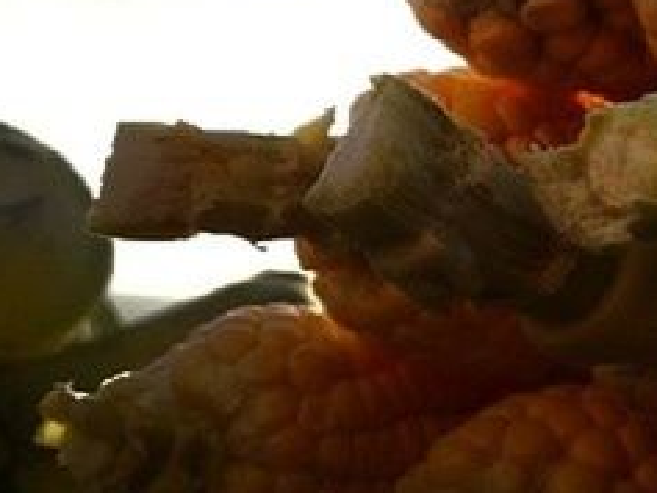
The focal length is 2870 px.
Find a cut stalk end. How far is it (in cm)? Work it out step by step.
Pixel: (206, 181)
Edges: (98, 189), (317, 175)
Size in pixels = sqrt((317 - 98)^2 + (189 - 175)^2) = 219 px
Actual size ≈ 3.7 cm
Distance = focal length * actual size / size in pixels = 2870 * 3.7 / 219 = 48.5 cm
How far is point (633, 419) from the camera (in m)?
0.535
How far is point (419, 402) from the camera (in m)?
0.566
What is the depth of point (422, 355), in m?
0.562
